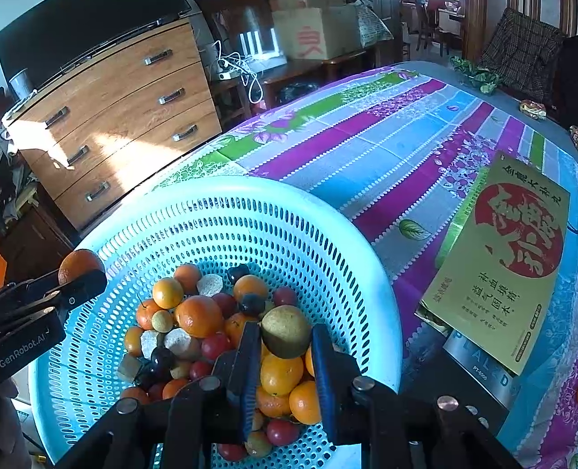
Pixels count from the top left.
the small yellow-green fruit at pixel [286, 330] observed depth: 110 mm.
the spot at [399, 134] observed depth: 527 mm.
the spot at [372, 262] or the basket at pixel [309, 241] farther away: The basket at pixel [309, 241].
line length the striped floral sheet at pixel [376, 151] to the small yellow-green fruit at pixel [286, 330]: 459 mm.
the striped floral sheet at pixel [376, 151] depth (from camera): 489 mm.
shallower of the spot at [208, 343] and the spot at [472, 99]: The spot at [208, 343].
